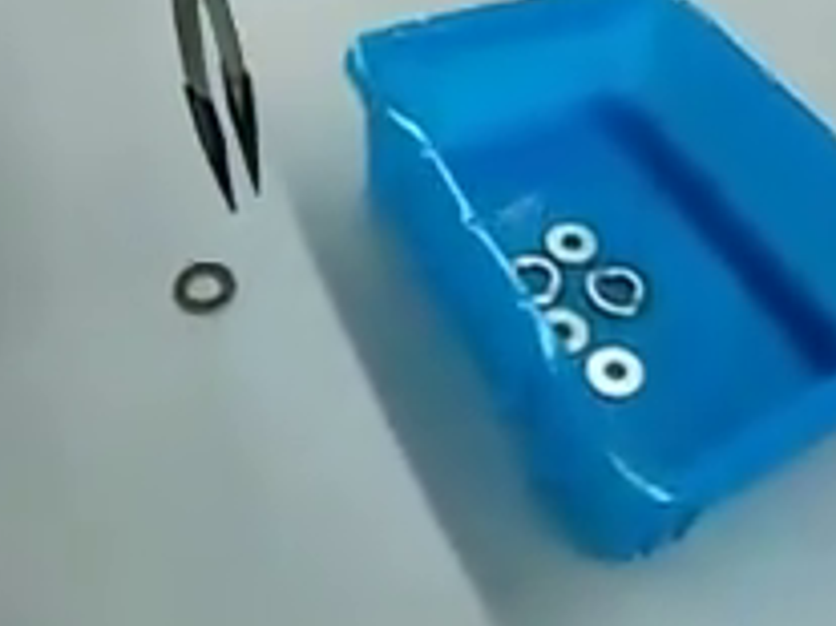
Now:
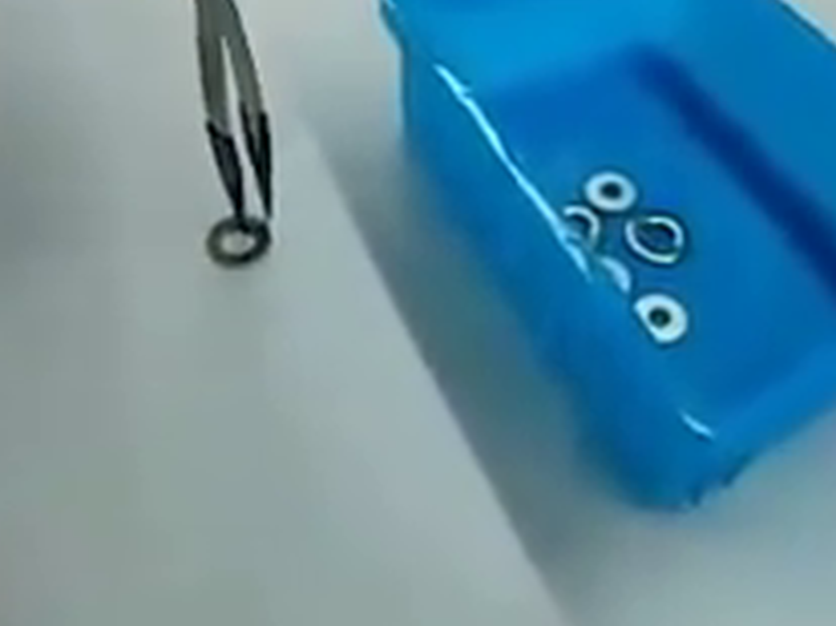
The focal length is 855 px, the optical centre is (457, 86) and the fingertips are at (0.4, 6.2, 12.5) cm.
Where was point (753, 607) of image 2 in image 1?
out of view
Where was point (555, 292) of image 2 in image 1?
[512, 345]
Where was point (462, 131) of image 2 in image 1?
[426, 182]
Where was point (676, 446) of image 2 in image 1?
[626, 501]
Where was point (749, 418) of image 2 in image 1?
[703, 471]
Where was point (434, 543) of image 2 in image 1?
[391, 589]
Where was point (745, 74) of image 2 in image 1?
[710, 125]
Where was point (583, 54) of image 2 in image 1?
[550, 104]
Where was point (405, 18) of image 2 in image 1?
[372, 72]
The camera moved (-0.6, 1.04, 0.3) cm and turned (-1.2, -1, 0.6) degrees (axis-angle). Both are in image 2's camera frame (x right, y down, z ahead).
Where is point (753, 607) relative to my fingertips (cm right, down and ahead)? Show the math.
In image 1: out of view, so can't triangulate
Depth ≈ 16.4 cm
Right of the camera ≈ 6.9 cm
Down from the camera ≈ 12.2 cm
Offset = (right, down, depth) - fingertips = (6.9, 12.2, 16.4) - (0.4, 6.2, 12.5) = (6.5, 6.0, 3.9) cm
If I closed now, would that point be between the fingertips? no
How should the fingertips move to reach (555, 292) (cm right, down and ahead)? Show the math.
In image 1: (512, 345)
Lens distortion: too large to triangulate
Depth ≈ 19.8 cm
Right of the camera = (x - centre x) × depth / focal length = (555 - 457) × 19.8 / 855 = 2.3 cm
Down from the camera = (y - centre y) × depth / focal length = (292 - 86) × 19.8 / 855 = 4.8 cm
Offset = (right, down, depth) - fingertips = (2.3, 4.8, 19.8) - (0.4, 6.2, 12.5) = (1.9, -1.4, 7.3) cm
If I closed now, would that point be between the fingertips? no
